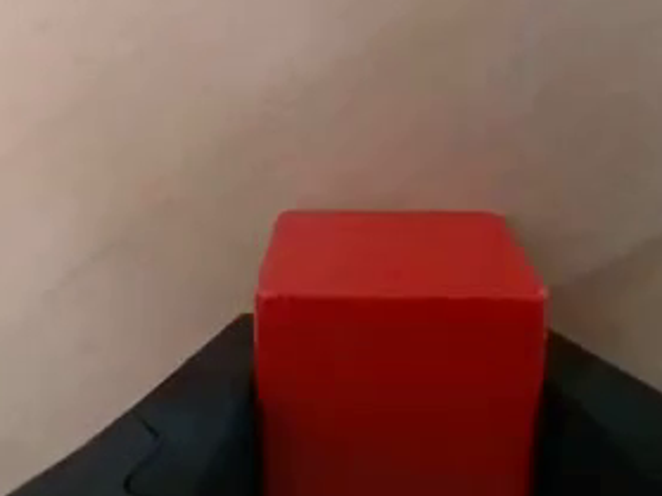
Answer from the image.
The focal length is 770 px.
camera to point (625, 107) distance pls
approx. 9.9 centimetres

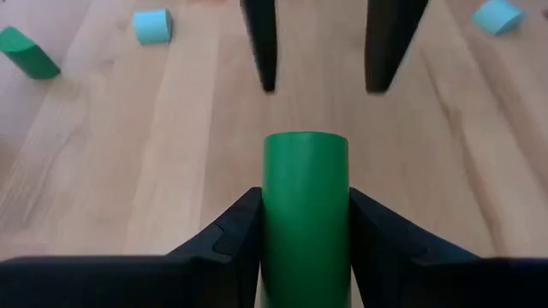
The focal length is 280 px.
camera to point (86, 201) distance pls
approx. 18.7 centimetres

